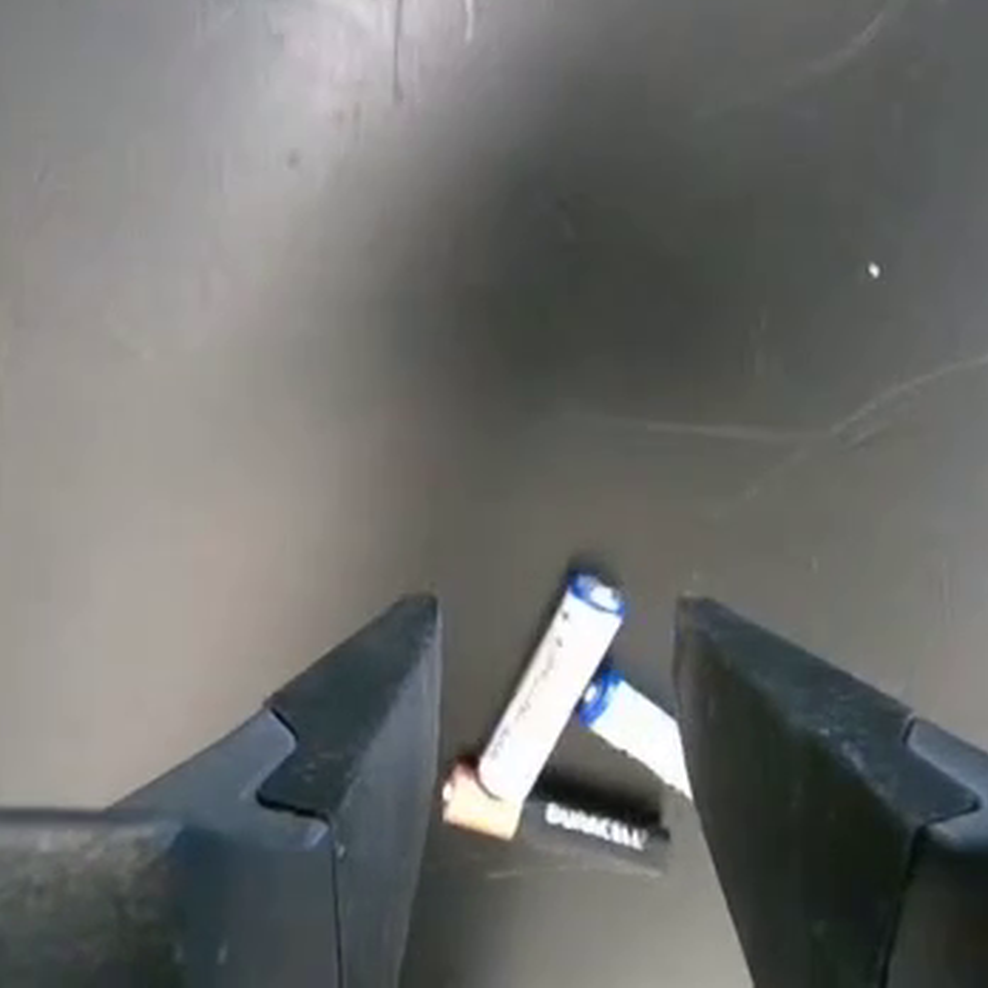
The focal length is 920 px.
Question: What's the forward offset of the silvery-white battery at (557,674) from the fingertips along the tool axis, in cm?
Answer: 3.8 cm

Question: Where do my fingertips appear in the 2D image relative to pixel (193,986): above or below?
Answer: above

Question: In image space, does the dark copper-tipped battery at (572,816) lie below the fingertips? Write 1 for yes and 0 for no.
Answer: 1

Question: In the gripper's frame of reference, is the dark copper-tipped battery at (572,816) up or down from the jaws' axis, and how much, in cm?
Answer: down by 5.7 cm

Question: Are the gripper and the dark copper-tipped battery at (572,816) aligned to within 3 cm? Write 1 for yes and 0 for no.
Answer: 0

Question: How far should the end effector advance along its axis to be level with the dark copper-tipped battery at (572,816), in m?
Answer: 0.038 m

